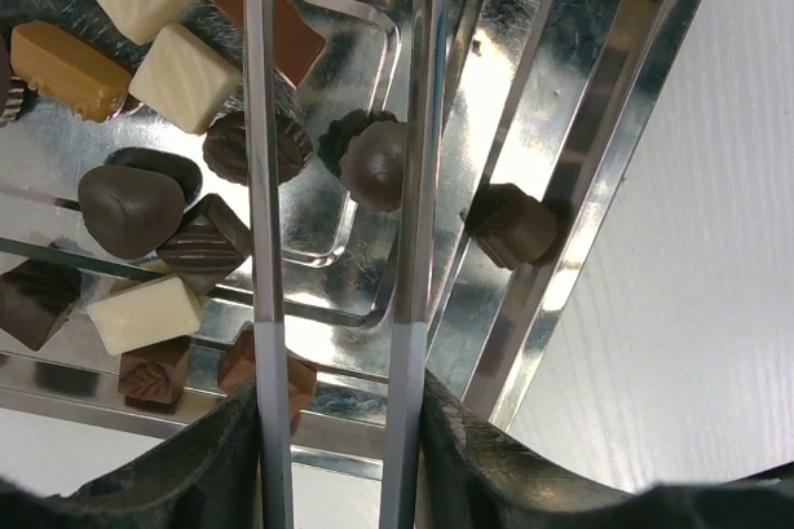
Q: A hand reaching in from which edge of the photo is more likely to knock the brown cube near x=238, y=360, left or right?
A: left
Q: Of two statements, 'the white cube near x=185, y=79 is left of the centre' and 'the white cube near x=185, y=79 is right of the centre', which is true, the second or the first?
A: the first
